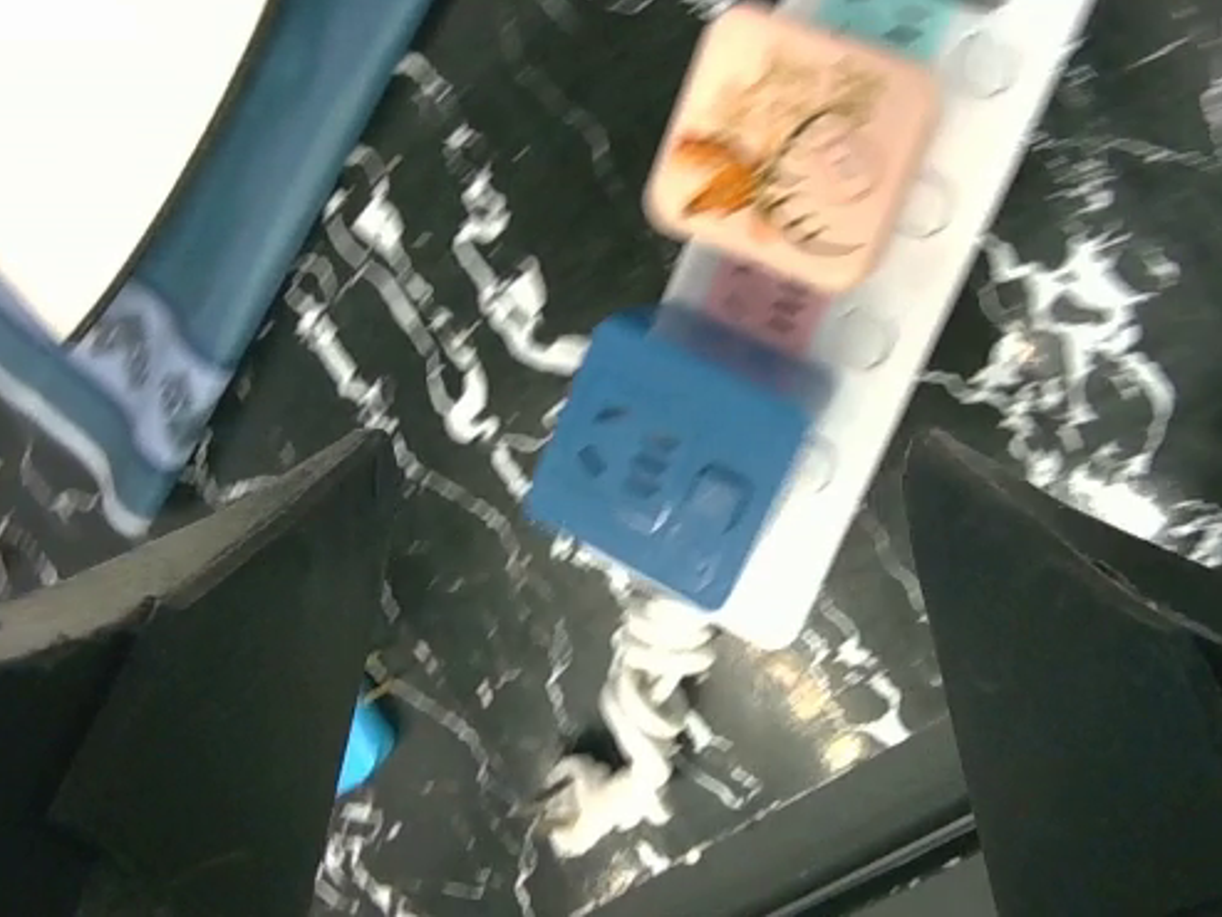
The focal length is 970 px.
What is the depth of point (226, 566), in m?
0.095
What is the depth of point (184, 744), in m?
0.085
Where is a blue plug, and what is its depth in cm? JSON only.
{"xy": [672, 459], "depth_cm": 24.1}
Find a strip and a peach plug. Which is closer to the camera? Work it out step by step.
Strip: at (980, 149), depth: about 27.0 cm
Peach plug: at (789, 154), depth: about 22.5 cm
Depths: 22.5 < 27.0
Closer: peach plug
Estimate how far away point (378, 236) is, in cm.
35.6
